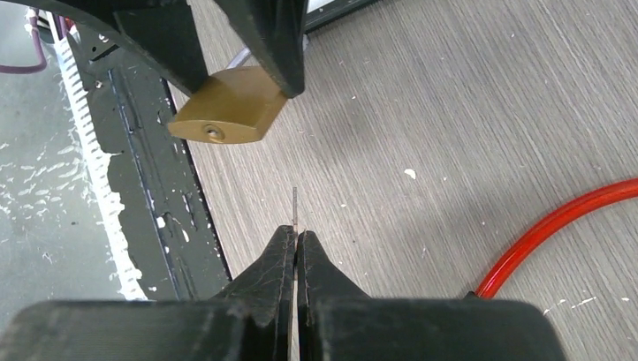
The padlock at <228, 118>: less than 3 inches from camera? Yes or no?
No
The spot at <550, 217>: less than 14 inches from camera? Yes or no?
Yes
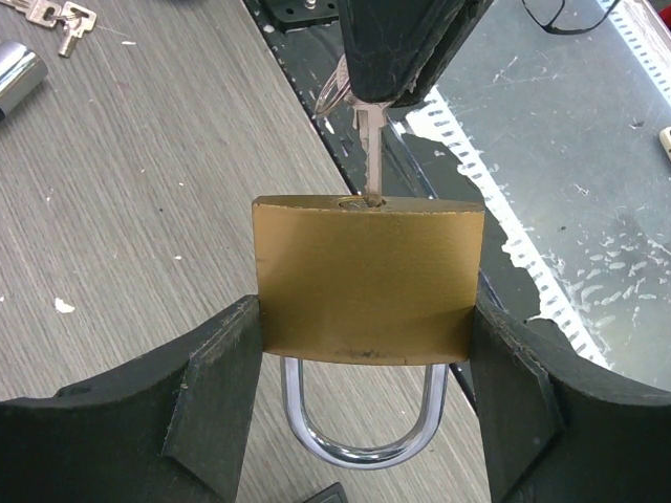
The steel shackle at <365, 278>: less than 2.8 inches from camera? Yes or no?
No
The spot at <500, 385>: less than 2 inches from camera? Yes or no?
No
